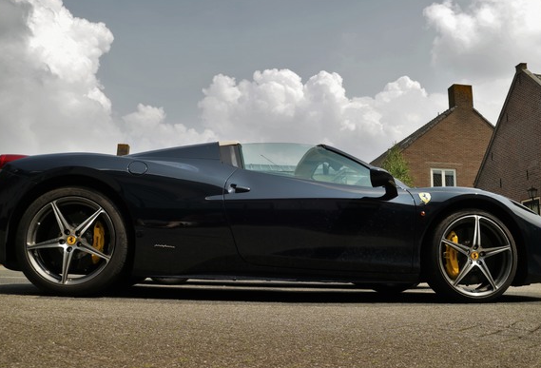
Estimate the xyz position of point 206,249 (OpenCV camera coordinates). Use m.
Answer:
(-0.40, 0.41, 3.29)

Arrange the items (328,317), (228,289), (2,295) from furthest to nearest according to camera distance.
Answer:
(228,289) > (2,295) > (328,317)

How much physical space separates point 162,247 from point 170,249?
0.06 metres

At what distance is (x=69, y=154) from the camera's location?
3427 mm

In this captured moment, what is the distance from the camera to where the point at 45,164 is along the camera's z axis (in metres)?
3.38

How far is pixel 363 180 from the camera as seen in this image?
3722mm

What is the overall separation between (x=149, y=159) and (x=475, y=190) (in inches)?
92.0

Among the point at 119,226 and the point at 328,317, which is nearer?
the point at 328,317

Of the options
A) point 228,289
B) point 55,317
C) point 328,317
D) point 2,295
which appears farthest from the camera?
point 228,289

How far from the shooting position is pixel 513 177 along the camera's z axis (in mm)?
20677

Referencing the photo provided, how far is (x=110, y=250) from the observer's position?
3274 millimetres

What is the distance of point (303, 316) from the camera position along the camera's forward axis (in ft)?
8.35

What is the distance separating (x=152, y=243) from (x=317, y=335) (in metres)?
1.64

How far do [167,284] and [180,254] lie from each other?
6.20ft

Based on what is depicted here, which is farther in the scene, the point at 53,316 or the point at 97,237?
the point at 97,237

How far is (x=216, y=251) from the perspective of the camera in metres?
3.29

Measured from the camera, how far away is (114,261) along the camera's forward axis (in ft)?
10.6

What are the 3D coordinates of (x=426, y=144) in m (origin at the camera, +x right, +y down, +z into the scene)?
(8.24, -2.11, 27.30)

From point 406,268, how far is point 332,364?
214 centimetres

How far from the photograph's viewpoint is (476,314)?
274 centimetres

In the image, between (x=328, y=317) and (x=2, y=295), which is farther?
(x=2, y=295)

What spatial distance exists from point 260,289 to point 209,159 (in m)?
1.71

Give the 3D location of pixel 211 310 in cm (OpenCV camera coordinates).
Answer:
(-30, 65, 269)
